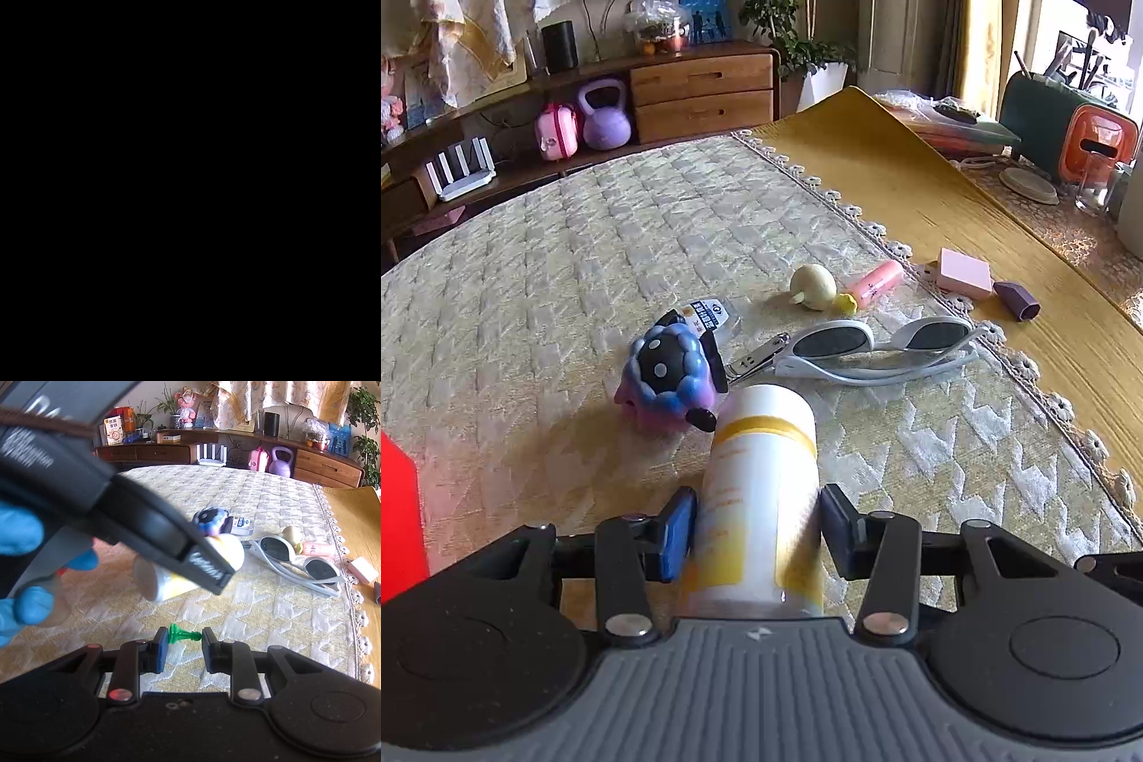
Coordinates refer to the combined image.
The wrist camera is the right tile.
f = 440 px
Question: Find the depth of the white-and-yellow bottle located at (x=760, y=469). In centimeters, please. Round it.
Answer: ~13 centimeters

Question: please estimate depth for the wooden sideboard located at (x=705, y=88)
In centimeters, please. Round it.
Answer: ~126 centimeters

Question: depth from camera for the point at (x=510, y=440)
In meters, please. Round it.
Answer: ~0.22 meters

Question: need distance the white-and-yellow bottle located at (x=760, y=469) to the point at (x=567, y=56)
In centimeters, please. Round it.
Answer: ~176 centimeters

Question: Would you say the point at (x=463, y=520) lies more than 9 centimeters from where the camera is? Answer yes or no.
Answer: Yes

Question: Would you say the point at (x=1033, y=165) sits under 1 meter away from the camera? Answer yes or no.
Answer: Yes

